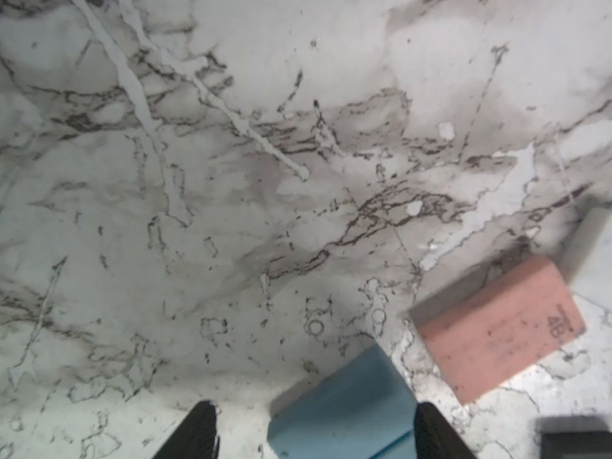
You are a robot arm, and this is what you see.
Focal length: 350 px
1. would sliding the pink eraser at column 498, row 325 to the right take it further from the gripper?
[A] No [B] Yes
[B]
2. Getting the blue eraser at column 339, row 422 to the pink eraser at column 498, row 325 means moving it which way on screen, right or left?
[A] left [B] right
[B]
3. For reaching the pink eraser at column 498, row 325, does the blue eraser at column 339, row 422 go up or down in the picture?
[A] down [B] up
[B]
